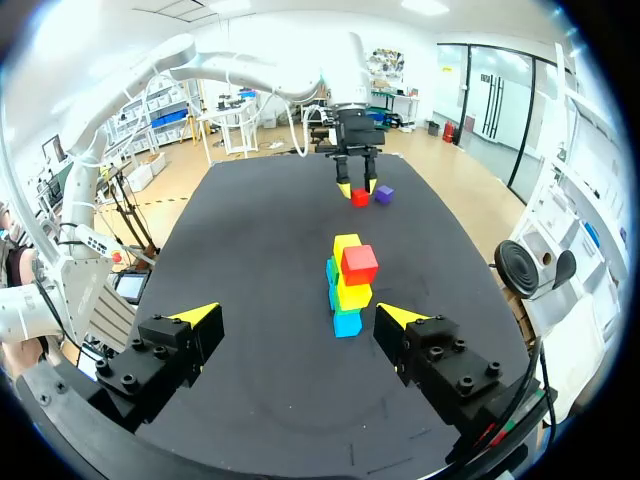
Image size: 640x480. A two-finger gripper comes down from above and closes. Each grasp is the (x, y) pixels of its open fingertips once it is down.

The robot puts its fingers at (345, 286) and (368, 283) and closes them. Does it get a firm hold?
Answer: No

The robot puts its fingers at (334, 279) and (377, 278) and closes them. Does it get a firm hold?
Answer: Yes

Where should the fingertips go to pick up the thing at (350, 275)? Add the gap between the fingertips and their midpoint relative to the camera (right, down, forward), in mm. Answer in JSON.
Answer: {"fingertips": [[332, 285], [381, 283]], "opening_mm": 54, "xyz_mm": [54, 55, 215]}

